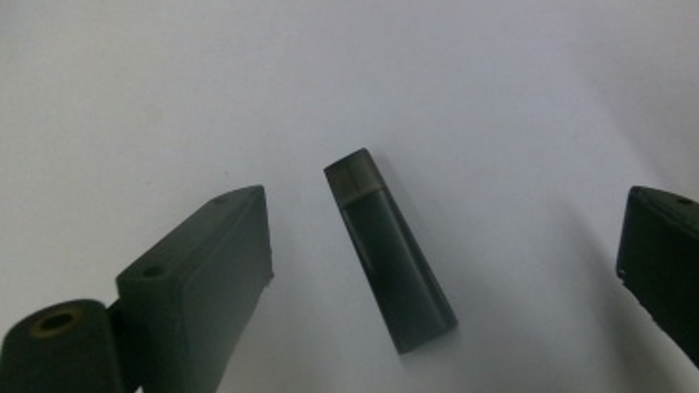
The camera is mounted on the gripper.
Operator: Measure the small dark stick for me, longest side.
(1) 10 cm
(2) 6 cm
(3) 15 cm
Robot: 2
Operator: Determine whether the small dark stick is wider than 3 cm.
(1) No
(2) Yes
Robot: 1
